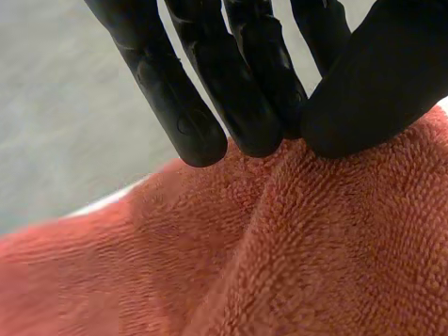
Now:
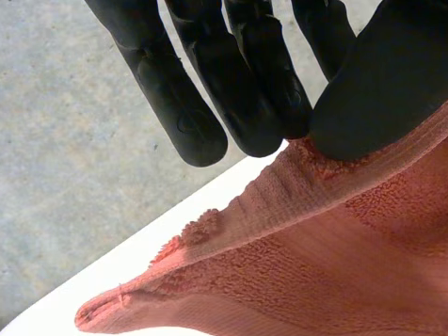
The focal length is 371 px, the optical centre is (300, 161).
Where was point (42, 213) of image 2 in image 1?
[58, 140]
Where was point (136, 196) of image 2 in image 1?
[153, 139]
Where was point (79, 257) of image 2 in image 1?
[87, 190]
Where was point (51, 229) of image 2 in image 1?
[64, 158]
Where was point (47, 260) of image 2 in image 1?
[55, 188]
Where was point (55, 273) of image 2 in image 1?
[61, 202]
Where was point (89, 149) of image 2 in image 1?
[115, 84]
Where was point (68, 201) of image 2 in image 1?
[85, 133]
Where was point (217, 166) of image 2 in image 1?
hidden
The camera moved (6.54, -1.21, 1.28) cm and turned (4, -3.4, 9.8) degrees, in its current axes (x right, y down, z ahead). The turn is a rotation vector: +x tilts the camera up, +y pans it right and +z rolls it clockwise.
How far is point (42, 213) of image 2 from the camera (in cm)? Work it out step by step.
In image 1: (58, 140)
Lens distortion: small
With the camera's turn undone = (58, 140) rotated by (-4, 3.4, -9.8) degrees = (90, 204)
Disparity in x = 90 - 42 = 48 px
Pixels from centre = 90 - 300 = -210 px
Depth = (focal length * move right - pixels from centre * move ahead) / disparity = (371 * 6.54 - (-210) * 1.28) / 48 = (2426.34 - (-268.8)) / 48 = 2695.14 / 48 = 56.1 cm
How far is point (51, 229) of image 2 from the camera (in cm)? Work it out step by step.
In image 1: (64, 158)
Lens distortion: small
With the camera's turn undone = (64, 158) rotated by (-4, 3.4, -9.8) degrees = (98, 221)
Disparity in x = 98 - 51 = 47 px
Pixels from centre = 98 - 300 = -202 px
Depth = (focal length * move right - pixels from centre * move ahead) / disparity = (371 * 6.54 - (-202) * 1.28) / 47 = (2426.34 - (-258.56)) / 47 = 2684.9 / 47 = 57.1 cm
